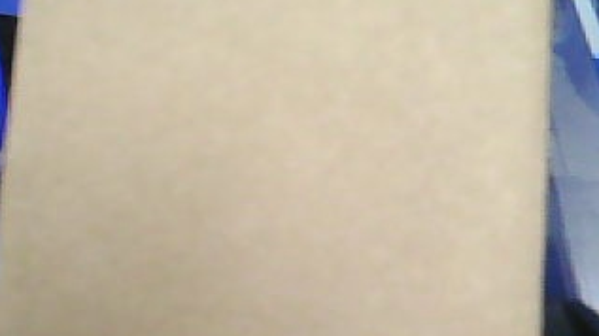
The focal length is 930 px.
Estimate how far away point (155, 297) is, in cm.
8.6
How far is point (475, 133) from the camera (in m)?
0.086
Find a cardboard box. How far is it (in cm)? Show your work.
Pixel: (267, 125)
Edge pixels: (8, 134), (545, 152)
Span in pixels = sqrt((545 - 8)^2 + (152 - 134)^2) = 537 px
True span ≈ 5.0 cm
Depth = focal length * true span / span in pixels = 930 * 5.0 / 537 = 8.7 cm
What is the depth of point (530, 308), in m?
0.086
